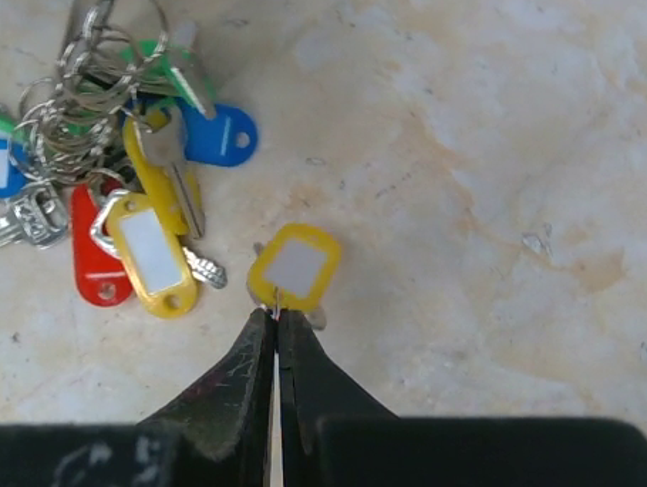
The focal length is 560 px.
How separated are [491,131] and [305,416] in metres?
0.16

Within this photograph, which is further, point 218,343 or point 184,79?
point 218,343

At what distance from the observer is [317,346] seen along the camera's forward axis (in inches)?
4.47

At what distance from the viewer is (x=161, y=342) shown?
21.1 centimetres

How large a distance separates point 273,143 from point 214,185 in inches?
1.09

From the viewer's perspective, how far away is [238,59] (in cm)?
21.0

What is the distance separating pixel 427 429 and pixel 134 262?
0.18 m

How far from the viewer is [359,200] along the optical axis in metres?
0.21

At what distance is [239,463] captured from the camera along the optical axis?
4.2 centimetres

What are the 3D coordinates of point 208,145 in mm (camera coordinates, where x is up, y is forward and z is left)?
(36, 203, 42)

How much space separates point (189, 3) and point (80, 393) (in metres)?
0.16

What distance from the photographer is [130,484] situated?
0.03 meters

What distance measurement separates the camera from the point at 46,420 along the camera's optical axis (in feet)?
0.69

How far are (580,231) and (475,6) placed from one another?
0.09 m

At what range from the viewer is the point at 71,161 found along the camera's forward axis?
0.646ft

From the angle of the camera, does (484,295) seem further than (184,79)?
Yes

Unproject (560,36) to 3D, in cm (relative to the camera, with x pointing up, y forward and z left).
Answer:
(7.6, 20.9, -8.7)

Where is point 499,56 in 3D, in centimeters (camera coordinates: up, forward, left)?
(6.9, 20.9, -6.5)

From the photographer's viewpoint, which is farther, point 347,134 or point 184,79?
point 347,134

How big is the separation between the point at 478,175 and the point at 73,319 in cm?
16.4

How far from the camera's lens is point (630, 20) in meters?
0.21
